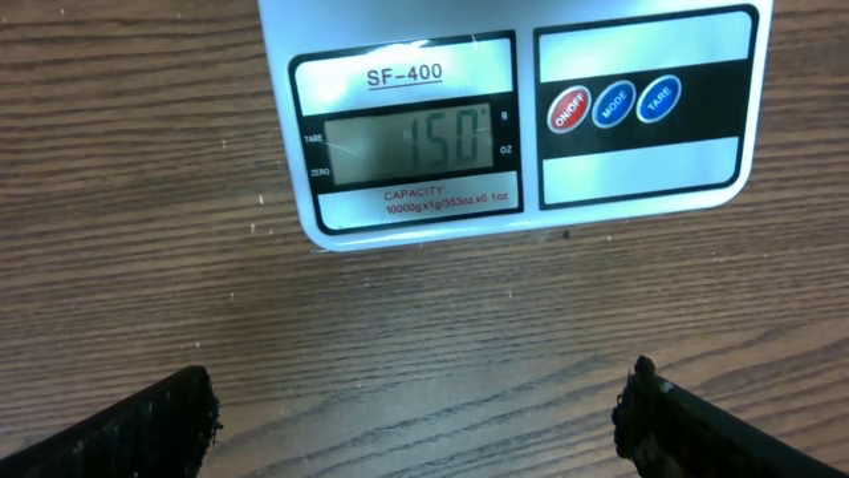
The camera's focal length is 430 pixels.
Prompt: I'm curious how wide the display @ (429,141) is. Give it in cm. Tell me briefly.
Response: The real width of the display @ (429,141) is roughly 1.9 cm.

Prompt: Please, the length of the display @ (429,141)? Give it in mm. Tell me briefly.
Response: The object referred to as the display @ (429,141) is roughly 51 mm long.

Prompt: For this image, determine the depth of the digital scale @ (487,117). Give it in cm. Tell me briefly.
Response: The digital scale @ (487,117) has a depth from the camera of 13.4 cm.

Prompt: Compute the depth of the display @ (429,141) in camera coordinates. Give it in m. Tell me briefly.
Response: From where the picture was taken, the display @ (429,141) is about 0.135 m away.

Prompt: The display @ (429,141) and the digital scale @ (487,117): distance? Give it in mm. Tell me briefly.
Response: Measured in 3D, the distance from the display @ (429,141) to the digital scale @ (487,117) is 20 mm.

